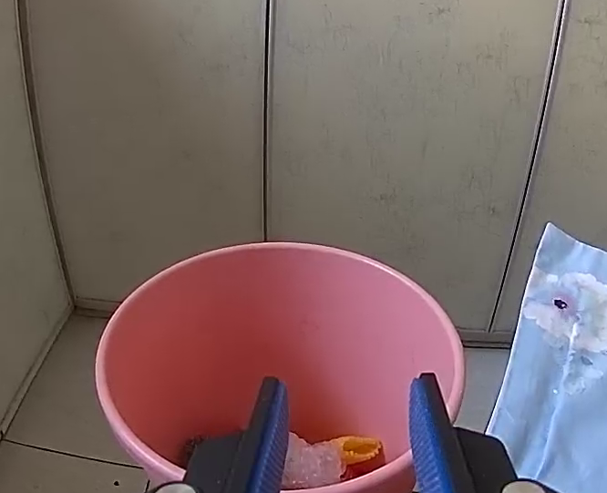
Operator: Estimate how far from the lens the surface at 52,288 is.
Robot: About 0.926 metres from the camera.
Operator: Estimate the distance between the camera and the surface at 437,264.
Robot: Around 0.894 metres.
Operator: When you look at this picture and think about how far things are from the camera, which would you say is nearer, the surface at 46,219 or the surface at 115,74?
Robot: Closer: the surface at 115,74
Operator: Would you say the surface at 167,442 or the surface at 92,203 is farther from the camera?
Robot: The surface at 92,203 sits farther back.
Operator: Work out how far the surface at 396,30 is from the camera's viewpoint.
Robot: 0.699 metres, roughly.
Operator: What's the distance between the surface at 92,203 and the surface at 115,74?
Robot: My estimate is 0.230 metres.
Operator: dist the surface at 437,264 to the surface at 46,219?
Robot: approx 0.659 metres
